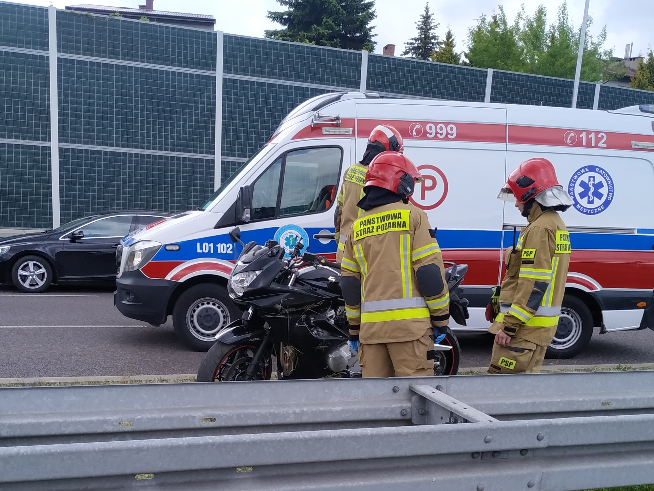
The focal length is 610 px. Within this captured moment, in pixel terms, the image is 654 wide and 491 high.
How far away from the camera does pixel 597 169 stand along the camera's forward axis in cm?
707

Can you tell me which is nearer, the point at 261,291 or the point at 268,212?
the point at 261,291

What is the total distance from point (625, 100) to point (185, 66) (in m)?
13.9

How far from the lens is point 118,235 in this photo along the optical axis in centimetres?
1139

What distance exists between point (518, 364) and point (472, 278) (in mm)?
2981

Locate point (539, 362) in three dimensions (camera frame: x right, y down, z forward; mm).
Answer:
(1462, 805, 4148)

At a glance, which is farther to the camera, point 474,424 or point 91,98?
point 91,98

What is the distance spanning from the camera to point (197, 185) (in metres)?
17.0

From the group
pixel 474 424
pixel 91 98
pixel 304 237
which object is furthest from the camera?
pixel 91 98

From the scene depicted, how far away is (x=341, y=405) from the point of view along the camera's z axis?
7.55ft

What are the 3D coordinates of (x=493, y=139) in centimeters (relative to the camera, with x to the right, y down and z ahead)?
(192, -122, 697)

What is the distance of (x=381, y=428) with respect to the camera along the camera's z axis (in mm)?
1856

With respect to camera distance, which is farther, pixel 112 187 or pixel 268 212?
pixel 112 187

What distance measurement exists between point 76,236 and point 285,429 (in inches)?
389

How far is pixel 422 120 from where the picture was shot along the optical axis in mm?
6879

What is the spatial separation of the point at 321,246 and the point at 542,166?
3.20 metres

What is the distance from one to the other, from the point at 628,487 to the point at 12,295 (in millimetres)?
10024

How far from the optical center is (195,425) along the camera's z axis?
7.18 feet

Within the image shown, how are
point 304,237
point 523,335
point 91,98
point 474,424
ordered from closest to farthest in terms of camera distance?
point 474,424
point 523,335
point 304,237
point 91,98

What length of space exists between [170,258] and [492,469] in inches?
211

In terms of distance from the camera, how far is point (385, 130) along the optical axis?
5.77 m

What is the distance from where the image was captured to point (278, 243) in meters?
6.14

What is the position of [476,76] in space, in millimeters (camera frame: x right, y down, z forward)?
(4538, -5126, 18403)
